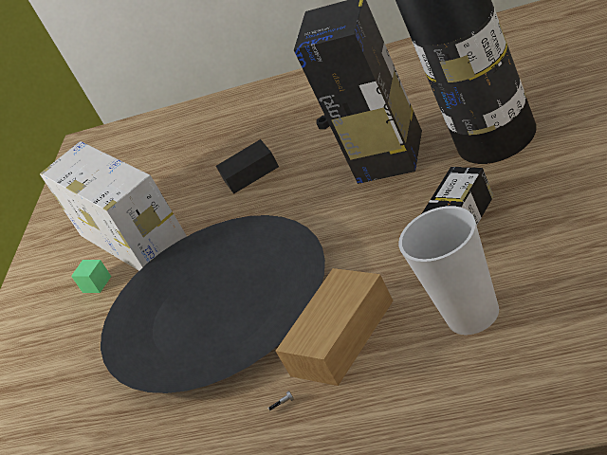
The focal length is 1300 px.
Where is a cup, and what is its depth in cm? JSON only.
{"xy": [453, 271], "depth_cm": 112.5}
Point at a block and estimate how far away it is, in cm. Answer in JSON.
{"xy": [91, 276], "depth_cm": 145.6}
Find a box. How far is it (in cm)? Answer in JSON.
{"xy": [358, 90], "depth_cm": 134.4}
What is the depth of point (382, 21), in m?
1.758
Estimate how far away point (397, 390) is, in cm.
116.6
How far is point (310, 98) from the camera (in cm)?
160.6
